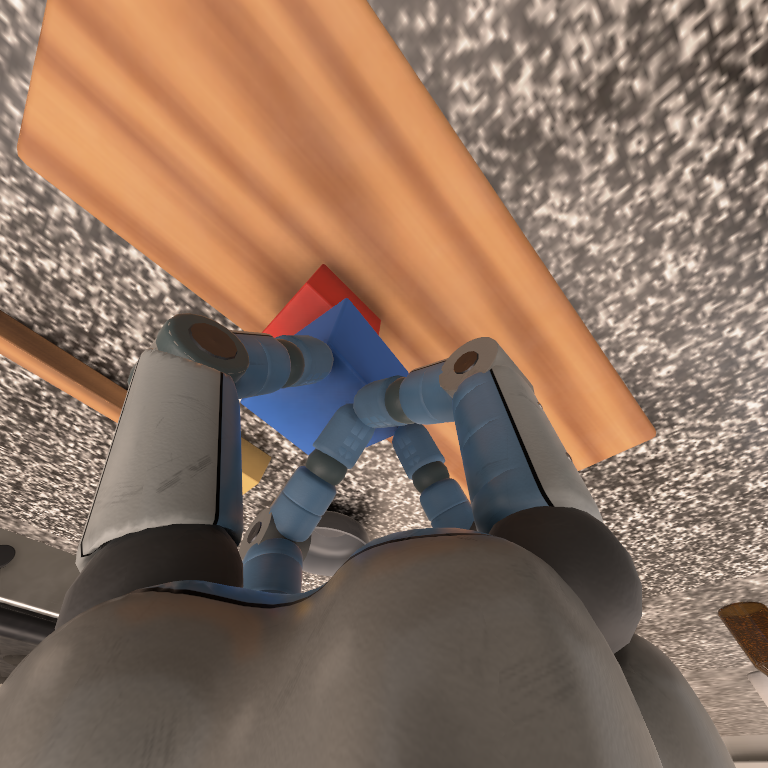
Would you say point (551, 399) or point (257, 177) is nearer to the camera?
point (257, 177)

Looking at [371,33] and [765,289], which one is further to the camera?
[765,289]

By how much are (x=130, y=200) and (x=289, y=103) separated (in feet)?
0.48

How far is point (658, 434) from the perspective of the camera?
1.197ft

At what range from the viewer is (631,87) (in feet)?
0.65

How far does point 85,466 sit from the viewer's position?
0.46 meters

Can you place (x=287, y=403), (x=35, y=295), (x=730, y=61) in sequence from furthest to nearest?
(x=35, y=295) → (x=730, y=61) → (x=287, y=403)

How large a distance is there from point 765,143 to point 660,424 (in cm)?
26.6

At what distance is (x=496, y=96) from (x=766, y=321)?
0.32 m

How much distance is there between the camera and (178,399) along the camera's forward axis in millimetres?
61

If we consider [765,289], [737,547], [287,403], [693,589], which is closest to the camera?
[287,403]

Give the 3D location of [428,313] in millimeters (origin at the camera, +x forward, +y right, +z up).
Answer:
(275, 40, 64)

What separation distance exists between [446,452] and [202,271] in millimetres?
318

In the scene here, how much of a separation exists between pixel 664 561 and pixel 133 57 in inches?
34.98

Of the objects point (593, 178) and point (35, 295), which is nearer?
point (593, 178)

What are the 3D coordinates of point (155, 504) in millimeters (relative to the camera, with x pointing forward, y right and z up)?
(46, -35, -18)

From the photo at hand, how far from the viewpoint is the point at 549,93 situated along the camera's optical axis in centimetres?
20.2

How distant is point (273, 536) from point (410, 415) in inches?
2.84

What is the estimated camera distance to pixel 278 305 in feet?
0.91

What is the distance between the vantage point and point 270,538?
0.12 m

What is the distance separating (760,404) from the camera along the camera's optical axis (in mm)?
333

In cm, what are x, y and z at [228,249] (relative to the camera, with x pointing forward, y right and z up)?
(25.2, -12.9, 11.2)

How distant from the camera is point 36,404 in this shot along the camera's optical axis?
39.0cm
